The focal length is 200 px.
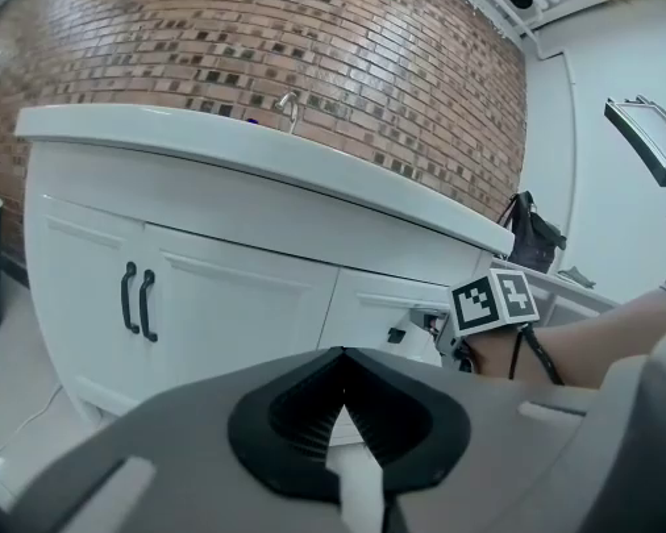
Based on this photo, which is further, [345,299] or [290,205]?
[345,299]

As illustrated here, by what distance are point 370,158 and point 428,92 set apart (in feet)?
1.522

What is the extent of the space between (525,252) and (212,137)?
99.9 centimetres

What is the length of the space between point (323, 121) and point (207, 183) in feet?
1.960

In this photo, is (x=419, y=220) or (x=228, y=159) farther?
(x=419, y=220)

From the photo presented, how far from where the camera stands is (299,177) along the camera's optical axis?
0.210 m

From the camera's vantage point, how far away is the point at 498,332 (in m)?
0.188

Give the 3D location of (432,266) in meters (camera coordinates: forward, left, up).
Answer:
(0.326, -0.174, -0.001)

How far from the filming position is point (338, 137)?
652 mm

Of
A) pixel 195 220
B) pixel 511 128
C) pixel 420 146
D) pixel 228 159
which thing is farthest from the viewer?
pixel 511 128

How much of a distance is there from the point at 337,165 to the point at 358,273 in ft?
0.519

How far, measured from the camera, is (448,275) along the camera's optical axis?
34.3cm

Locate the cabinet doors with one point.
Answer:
(133,302)

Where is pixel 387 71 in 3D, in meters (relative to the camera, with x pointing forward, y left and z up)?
(0.596, -0.219, 0.809)

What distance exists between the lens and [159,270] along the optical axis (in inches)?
9.19

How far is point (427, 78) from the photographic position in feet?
2.074

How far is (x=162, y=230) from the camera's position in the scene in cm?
22.0

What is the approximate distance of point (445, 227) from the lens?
0.274 meters
